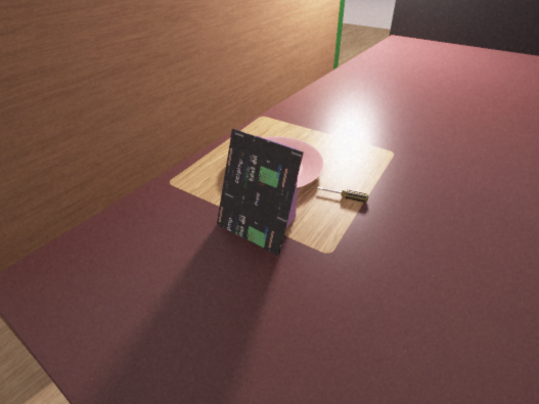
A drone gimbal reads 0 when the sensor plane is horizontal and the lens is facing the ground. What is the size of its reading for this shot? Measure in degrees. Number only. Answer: 49
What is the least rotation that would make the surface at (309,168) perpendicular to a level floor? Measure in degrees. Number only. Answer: 68
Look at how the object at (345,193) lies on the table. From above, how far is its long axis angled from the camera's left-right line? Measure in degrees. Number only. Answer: 20
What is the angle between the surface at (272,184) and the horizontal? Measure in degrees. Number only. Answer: 69
